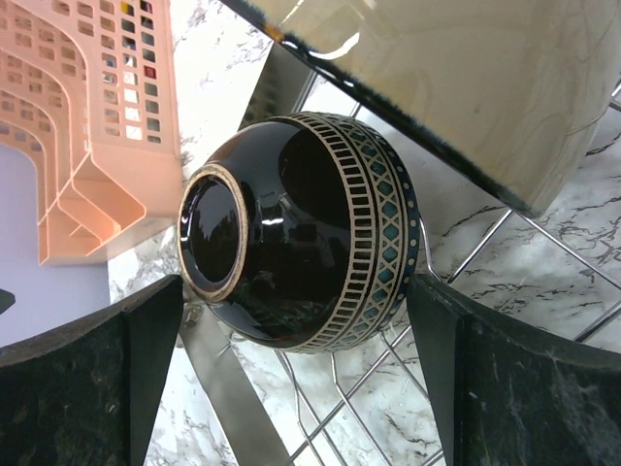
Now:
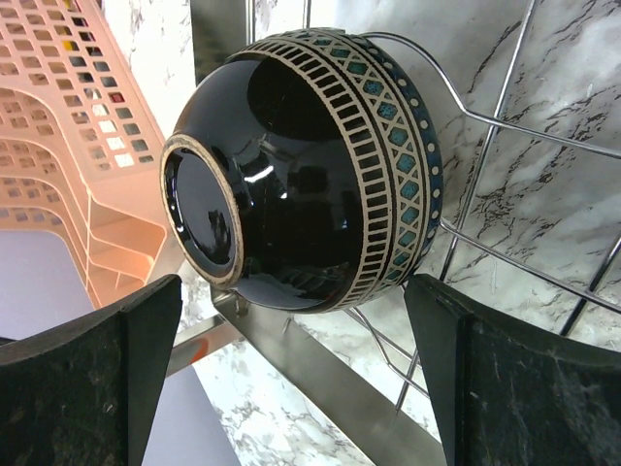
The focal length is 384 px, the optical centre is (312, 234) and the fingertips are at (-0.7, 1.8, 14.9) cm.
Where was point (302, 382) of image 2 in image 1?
[217, 402]
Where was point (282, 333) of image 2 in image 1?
[219, 354]
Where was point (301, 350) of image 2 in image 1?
[227, 373]
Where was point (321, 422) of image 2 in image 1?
[216, 439]
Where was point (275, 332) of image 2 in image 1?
[213, 352]
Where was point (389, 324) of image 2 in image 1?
[311, 381]
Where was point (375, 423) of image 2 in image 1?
[268, 463]
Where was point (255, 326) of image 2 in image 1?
[198, 341]
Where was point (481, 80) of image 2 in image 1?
[455, 232]
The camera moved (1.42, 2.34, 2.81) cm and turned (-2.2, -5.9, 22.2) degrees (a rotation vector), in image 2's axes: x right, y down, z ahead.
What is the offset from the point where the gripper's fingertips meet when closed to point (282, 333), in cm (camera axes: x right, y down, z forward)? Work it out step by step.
Match in image 1: (219, 354)
Lens distortion: small
Corrected for the turn = (219, 354) rotated by (2.2, 5.9, -22.2) degrees = (308, 355)
Shift in x = 308 - 282 = 26 px
Pixels from centre = 308 - 312 = -4 px
Depth = (focal length · move right - pixels from centre · move ahead) / shift = (384 · 1.42 - (-4) · 2.81) / 26 = (545.28 - (-11.24)) / 26 = 556.52 / 26 = 21.4 cm
Right of the camera = (x - centre x) · depth / focal length = (282 - 312) · 21.4 / 384 = -1.7 cm
Down from the camera = (y - centre y) · depth / focal length = (333 - 234) · 21.4 / 384 = 5.5 cm
Offset = (right, down, depth) - fingertips = (-1.7, 5.5, 21.4) - (-0.7, 1.8, 14.9) = (-1.0, 3.7, 6.5) cm
Would the fingertips close on that exact spot? no
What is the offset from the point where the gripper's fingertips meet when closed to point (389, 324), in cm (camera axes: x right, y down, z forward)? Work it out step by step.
Match in image 1: (311, 381)
Lens distortion: small
Corrected for the turn = (311, 381) rotated by (2.2, 5.9, -22.2) degrees = (402, 348)
Shift in y = 348 - 324 = 24 px
Pixels from centre = 348 - 234 = 114 px
Depth = (focal length · move down - pixels from centre · move ahead) / shift = (384 · 2.34 - 114 · 2.81) / 24 = (898.56 - 320.34) / 24 = 578.22 / 24 = 24.1 cm
Right of the camera = (x - centre x) · depth / focal length = (389 - 312) · 24.1 / 384 = 4.8 cm
Down from the camera = (y - centre y) · depth / focal length = (324 - 234) · 24.1 / 384 = 5.6 cm
Offset = (right, down, depth) - fingertips = (4.8, 5.6, 24.1) - (-0.7, 1.8, 14.9) = (5.5, 3.8, 9.2) cm
Would the fingertips close on that exact spot? no
